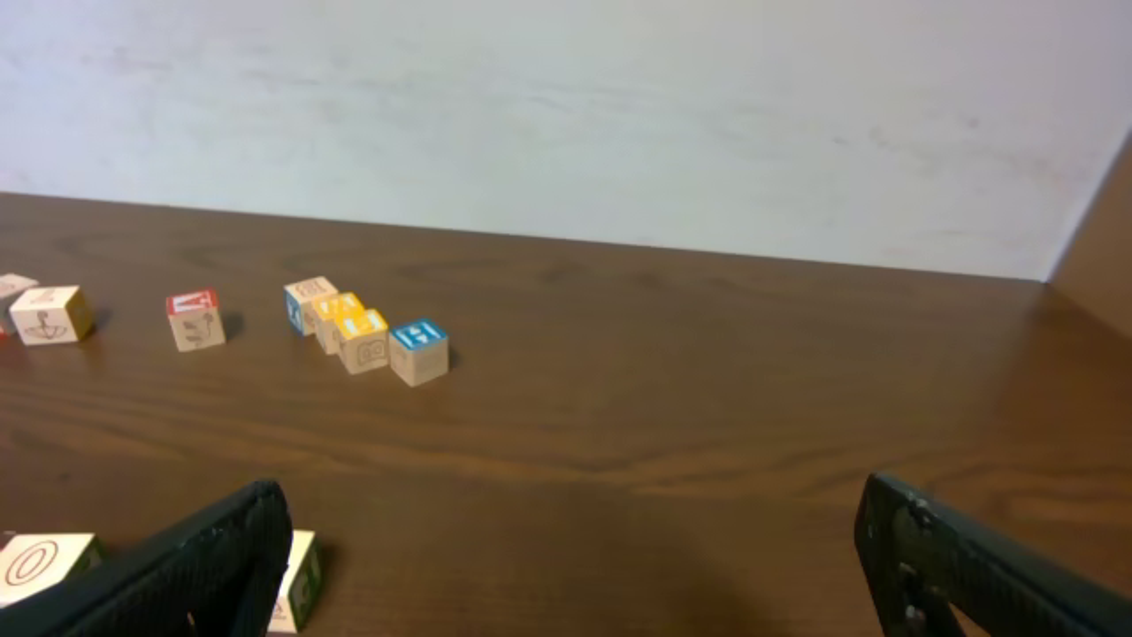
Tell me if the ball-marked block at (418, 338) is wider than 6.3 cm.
No
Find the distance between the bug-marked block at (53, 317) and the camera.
37.8 cm
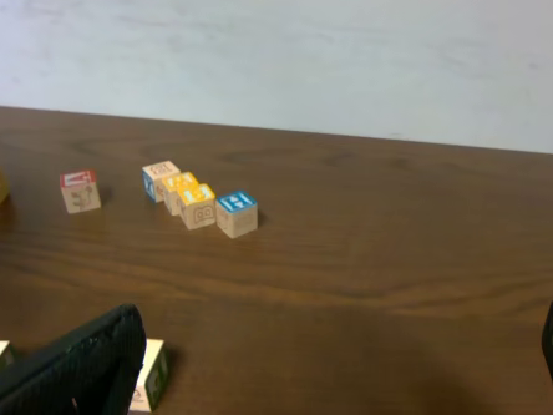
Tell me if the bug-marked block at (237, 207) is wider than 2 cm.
Yes
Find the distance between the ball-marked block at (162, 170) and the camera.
42.3 cm
